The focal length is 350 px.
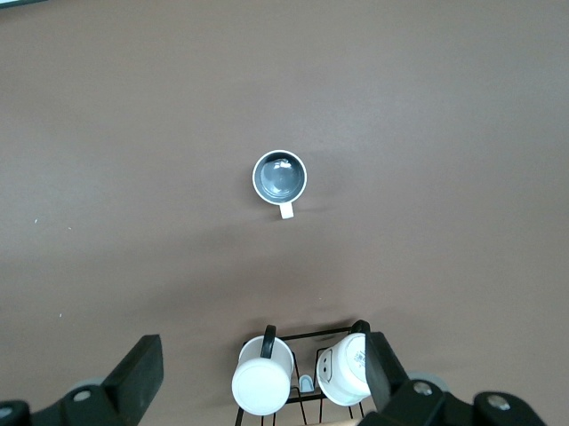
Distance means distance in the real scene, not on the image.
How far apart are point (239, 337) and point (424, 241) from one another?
384 millimetres

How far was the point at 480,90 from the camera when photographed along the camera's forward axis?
576 mm

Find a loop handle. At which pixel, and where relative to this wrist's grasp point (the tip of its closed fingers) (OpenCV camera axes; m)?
(286, 211), offset (0.011, -0.064, 0.395)

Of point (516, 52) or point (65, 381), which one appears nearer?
point (516, 52)

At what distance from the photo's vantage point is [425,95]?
0.579 m

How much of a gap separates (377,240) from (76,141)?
564 mm

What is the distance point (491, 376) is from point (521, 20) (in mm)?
632

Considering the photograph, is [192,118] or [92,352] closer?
[192,118]

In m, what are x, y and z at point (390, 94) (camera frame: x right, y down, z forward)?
(0.176, -0.204, 0.581)

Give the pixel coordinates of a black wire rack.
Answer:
(302, 378)

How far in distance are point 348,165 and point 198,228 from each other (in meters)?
0.290

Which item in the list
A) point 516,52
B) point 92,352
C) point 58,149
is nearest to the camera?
point 516,52

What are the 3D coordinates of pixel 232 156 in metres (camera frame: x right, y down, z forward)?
(-0.095, -0.101, 0.602)

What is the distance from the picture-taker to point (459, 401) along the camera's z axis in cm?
10.7

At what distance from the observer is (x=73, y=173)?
0.613m

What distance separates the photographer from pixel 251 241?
2.042 ft

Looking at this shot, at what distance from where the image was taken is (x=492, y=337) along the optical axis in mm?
635

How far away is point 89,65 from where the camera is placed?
1.923ft

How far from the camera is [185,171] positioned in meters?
0.608
